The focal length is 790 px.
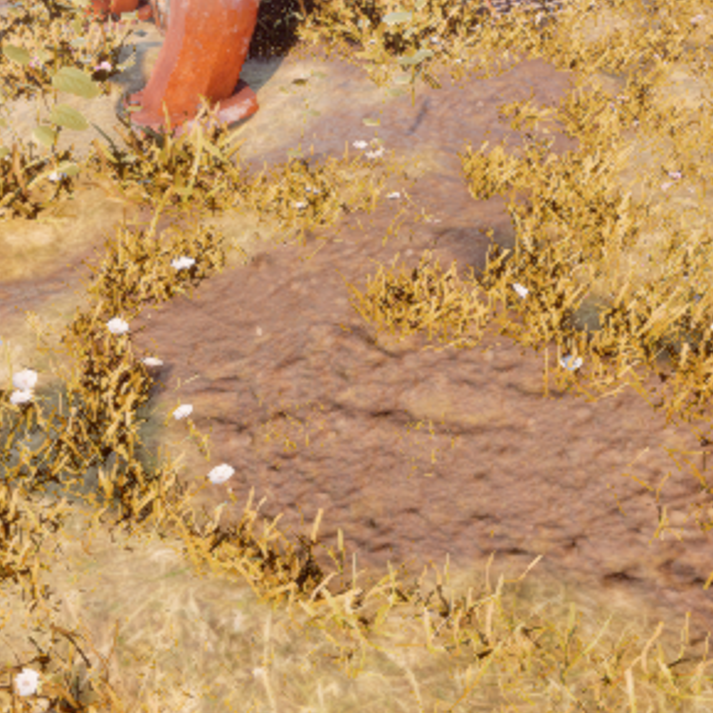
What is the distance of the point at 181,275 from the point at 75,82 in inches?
111

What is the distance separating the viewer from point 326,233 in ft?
32.8

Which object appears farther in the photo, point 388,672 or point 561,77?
point 561,77

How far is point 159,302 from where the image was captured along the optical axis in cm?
864

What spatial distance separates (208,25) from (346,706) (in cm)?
1205

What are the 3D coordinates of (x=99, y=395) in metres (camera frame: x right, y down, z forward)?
(-2.44, 0.38, 7.12)

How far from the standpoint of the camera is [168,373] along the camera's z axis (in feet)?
26.1

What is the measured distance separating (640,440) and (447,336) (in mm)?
2125

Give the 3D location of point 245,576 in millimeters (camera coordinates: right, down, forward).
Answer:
(-778, 1509, 5206)

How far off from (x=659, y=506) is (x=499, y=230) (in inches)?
173

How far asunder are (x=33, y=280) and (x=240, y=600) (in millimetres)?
6830

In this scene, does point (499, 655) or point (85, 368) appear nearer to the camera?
point (499, 655)

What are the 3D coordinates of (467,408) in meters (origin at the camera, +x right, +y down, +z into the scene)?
(0.95, 0.51, 7.42)

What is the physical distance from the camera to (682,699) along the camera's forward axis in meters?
4.84

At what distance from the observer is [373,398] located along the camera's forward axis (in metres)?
7.51

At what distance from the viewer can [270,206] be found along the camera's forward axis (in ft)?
34.5

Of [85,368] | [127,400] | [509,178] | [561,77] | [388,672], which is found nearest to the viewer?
[388,672]

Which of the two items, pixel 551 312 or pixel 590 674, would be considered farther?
pixel 551 312

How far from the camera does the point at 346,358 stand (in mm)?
7992

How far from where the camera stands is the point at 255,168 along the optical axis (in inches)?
444

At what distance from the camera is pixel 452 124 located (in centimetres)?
1313

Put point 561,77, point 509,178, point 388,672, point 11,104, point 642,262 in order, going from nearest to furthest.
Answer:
1. point 388,672
2. point 642,262
3. point 509,178
4. point 561,77
5. point 11,104

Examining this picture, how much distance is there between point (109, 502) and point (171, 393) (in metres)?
1.90
